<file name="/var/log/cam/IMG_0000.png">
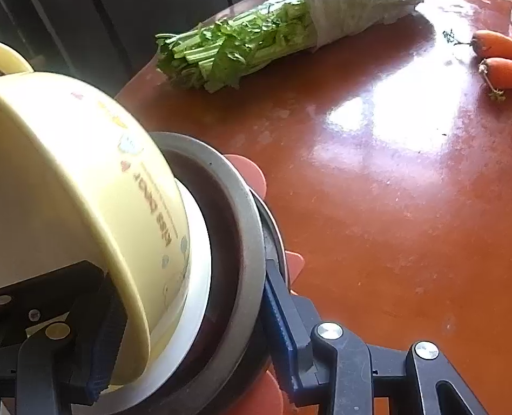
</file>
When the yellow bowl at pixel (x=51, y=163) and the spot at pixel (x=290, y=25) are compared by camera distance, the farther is the spot at pixel (x=290, y=25).
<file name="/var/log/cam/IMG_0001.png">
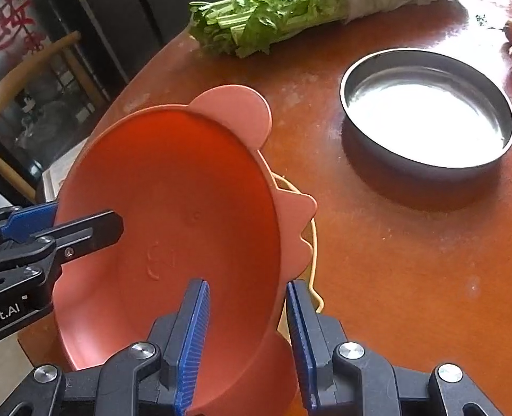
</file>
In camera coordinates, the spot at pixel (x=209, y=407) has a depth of 10.9 centimeters.
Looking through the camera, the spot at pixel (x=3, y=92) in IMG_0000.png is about 5.6 centimeters away.
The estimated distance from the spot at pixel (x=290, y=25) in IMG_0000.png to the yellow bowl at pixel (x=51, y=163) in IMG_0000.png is 30.2 centimeters.
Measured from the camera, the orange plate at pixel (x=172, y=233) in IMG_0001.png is 16.8 centimeters away.
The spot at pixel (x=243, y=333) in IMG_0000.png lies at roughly 10.3 centimeters from the camera.
